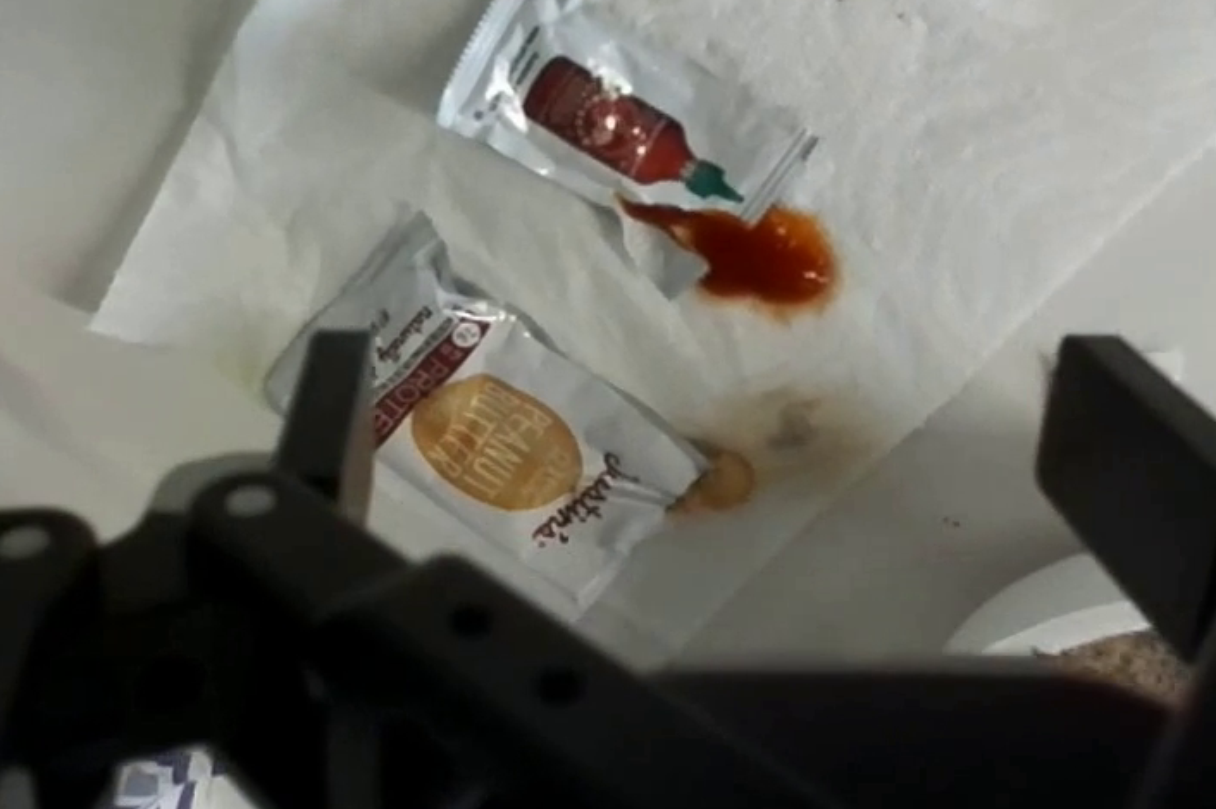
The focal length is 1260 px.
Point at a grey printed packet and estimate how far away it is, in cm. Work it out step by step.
Position in the image: (515, 434)
Edges: (335, 298), (629, 552)
Size in the image = √((629 − 335)² + (552 − 298)²) = 389 px
True size ≈ 9.9 cm
Distance = focal length × true size / size in the image = 1260 × 9.9 / 389 = 32.1 cm
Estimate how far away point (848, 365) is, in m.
0.29
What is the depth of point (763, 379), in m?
0.29
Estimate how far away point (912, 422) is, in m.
0.29
